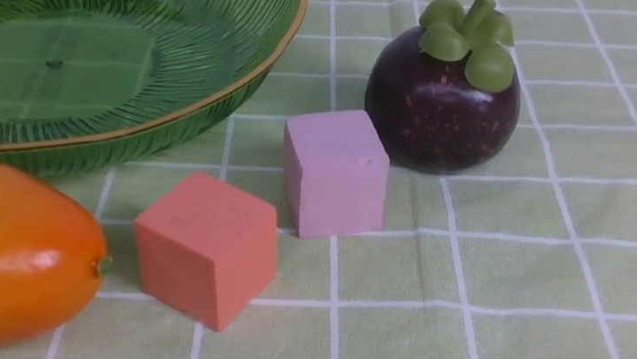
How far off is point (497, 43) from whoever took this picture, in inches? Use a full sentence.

The depth of point (497, 43) is 12.6 inches.

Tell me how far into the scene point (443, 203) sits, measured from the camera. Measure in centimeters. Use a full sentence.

From where the picture was taken, point (443, 203) is about 33.2 centimeters away.

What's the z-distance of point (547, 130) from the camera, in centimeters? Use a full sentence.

From the lens, point (547, 130) is about 37.5 centimeters away.

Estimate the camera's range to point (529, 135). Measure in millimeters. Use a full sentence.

In this image, the depth of point (529, 135) is roughly 372 millimeters.

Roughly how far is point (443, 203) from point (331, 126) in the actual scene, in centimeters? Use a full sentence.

Point (443, 203) and point (331, 126) are 6.0 centimeters apart.

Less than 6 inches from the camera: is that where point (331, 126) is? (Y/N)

N

